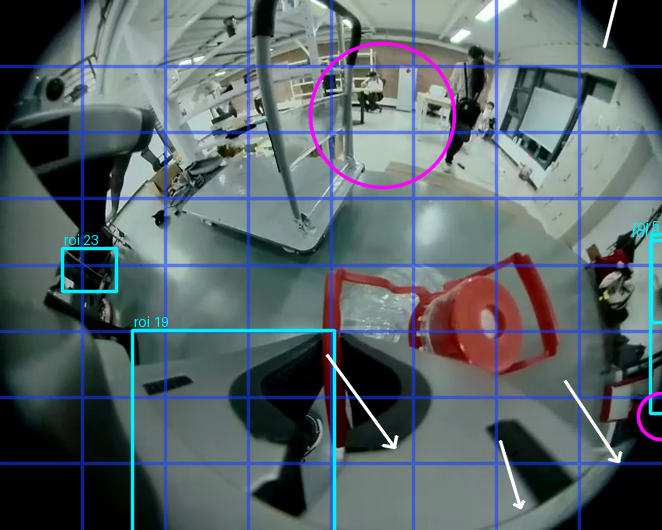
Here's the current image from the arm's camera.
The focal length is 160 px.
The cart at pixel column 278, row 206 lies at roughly 26.0 inches from the camera.
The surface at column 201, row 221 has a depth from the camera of 39.6 inches.
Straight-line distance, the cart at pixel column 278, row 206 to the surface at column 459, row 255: 34.5 inches.
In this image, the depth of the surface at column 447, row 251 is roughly 25.5 inches.
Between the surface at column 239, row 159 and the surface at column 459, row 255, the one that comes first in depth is the surface at column 459, row 255.
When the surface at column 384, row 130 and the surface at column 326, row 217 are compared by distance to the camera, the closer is the surface at column 326, row 217.
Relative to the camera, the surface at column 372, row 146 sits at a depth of 79.4 inches.
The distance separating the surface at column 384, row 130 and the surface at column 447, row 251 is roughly 119.0 inches.
